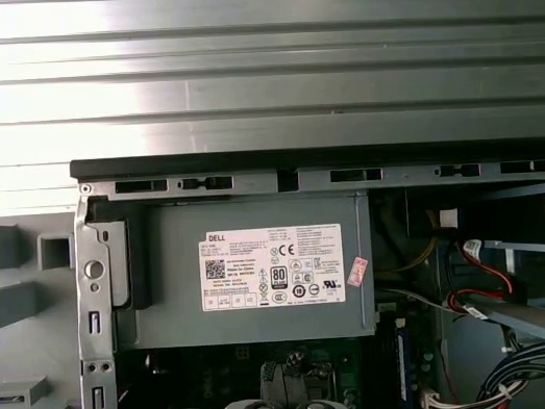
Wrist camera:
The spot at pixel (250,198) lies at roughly 0.22 m from the camera.
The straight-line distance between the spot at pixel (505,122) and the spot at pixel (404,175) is 0.24 m.
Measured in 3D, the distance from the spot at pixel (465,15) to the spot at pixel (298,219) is 0.31 m.
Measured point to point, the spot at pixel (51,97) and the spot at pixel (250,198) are 0.27 m apart.
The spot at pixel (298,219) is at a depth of 0.22 m.
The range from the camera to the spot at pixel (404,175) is 0.22 m.
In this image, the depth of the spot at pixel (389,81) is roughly 0.39 m.
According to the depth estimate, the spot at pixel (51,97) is 0.37 m from the camera.
